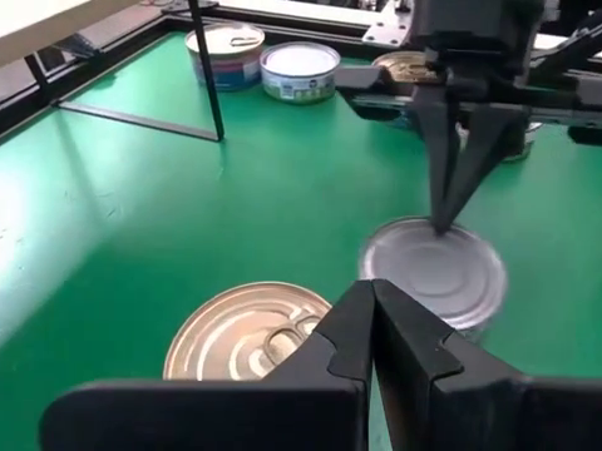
<question>Estimate the true distance between pixel (x=417, y=29) and pixel (x=24, y=147).
A) 66.0 cm
B) 223.2 cm
C) 35.9 cm
D) 121.3 cm</question>
<answer>C</answer>
<question>Is pixel (x=24, y=147) located more distant from the camera compared to pixel (x=417, y=29)?
A) Yes
B) No</question>
<answer>A</answer>
<question>Depth reading at pixel (x=345, y=306)?
A) 8.5 cm
B) 4.0 cm</question>
<answer>A</answer>
<question>Can you tell if pixel (x=238, y=130) is more than 20 cm away from the camera?
A) Yes
B) No</question>
<answer>A</answer>
<question>How far from the camera would you say pixel (x=220, y=186) is?
A) 71.9 cm
B) 34.1 cm</question>
<answer>B</answer>
<question>Is pixel (x=54, y=24) located more distant from the camera compared to pixel (x=418, y=357)?
A) Yes
B) No</question>
<answer>A</answer>
<question>How far apart, point to point, are pixel (x=418, y=357) and pixel (x=345, y=306)?
A) 2.4 cm
B) 0.5 cm
C) 0.2 cm
D) 1.1 cm</question>
<answer>A</answer>
